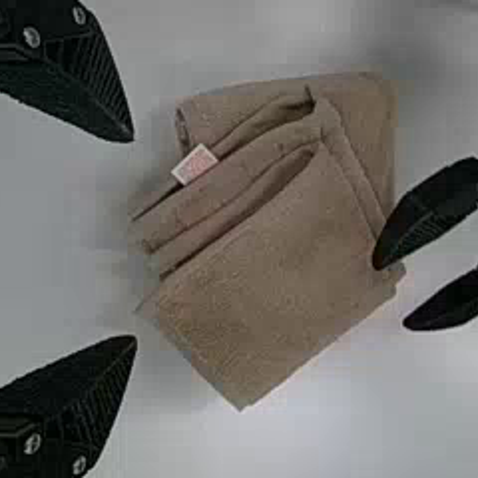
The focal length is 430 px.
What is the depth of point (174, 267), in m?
0.283
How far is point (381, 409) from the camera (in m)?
0.472
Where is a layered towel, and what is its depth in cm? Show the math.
Pixel: (271, 247)
Edges: (258, 82), (276, 385)
Size in the image = sqrt((276 - 258)^2 + (385 - 82)^2) = 304 px
Physical size ≈ 22.3 cm
Distance from the camera = focal length * physical size / size in the image = 430 * 22.3 / 304 = 31.5 cm
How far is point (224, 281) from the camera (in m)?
0.293
